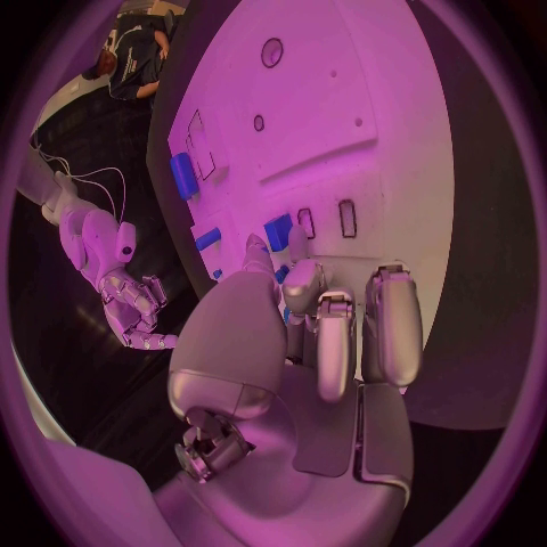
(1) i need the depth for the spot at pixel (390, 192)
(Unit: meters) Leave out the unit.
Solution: 0.082
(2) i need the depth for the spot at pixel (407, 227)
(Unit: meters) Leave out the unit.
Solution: 0.082
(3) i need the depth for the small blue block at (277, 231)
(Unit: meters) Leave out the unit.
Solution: 0.129
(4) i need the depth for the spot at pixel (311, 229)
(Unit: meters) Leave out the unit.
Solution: 0.130
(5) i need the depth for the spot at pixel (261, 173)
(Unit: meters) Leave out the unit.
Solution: 0.136
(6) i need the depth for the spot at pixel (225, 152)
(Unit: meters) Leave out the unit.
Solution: 0.158
